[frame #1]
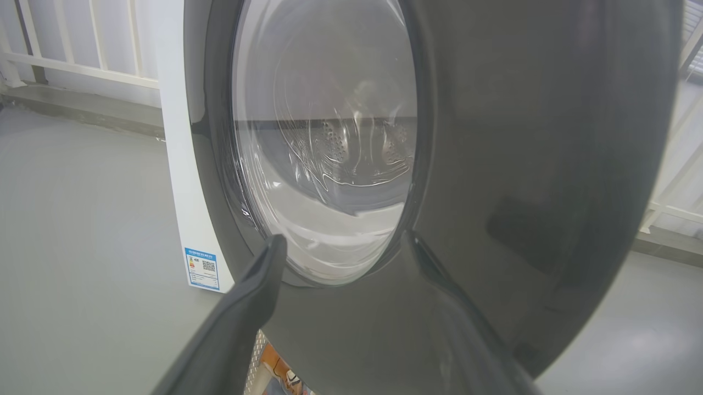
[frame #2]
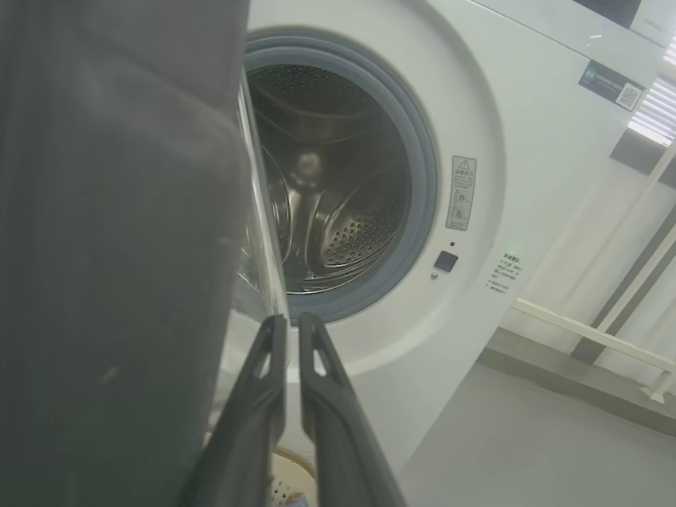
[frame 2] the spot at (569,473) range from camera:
99 centimetres
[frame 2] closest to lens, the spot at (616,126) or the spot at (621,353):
the spot at (616,126)
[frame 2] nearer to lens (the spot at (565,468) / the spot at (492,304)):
the spot at (492,304)
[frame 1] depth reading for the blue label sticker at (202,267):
56 centimetres
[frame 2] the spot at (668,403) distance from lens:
156 centimetres
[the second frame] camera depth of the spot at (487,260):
47 centimetres
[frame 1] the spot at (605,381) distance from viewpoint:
64 centimetres
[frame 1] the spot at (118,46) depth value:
108 centimetres
